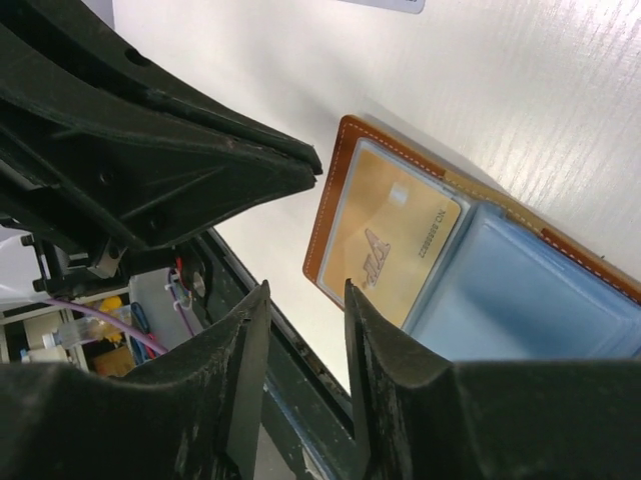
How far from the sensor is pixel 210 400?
0.228 ft

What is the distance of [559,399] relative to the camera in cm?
3.2

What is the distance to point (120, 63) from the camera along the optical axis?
0.14 metres

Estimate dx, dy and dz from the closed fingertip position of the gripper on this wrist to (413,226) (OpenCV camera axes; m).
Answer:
(0.045, -0.026, 0.023)

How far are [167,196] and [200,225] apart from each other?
0.062 feet

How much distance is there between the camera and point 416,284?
0.18 meters

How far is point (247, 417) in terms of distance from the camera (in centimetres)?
10.1

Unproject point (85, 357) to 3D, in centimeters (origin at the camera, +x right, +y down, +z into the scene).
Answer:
(-136.9, 66.6, 224.2)

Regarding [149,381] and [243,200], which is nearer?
[149,381]

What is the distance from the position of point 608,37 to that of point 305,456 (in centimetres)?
34.3

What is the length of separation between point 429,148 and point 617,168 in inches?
2.81

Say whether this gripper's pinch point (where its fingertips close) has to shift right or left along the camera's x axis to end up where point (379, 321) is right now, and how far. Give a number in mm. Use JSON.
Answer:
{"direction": "right", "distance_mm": 21}

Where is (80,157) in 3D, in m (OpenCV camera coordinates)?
(-0.089, -0.031, 0.143)

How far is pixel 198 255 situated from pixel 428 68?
0.34 m

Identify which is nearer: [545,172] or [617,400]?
[617,400]

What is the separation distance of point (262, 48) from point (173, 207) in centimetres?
14.1

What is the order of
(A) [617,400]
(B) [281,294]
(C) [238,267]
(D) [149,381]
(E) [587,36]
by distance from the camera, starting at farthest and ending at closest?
(C) [238,267] → (B) [281,294] → (E) [587,36] → (D) [149,381] → (A) [617,400]

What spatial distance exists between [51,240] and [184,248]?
0.31 m

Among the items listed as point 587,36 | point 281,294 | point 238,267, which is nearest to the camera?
point 587,36

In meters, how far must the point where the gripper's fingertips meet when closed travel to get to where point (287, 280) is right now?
0.15

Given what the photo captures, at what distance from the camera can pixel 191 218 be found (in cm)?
17.5

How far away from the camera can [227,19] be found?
285mm

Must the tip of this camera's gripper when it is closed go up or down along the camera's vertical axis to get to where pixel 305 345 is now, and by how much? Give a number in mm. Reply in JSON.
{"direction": "down", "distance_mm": 60}

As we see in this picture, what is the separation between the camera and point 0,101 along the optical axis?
11.8 centimetres

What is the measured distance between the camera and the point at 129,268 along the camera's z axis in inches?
17.66

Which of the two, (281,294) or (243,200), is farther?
(281,294)

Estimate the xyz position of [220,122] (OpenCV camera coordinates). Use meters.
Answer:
(-0.040, -0.047, 0.153)
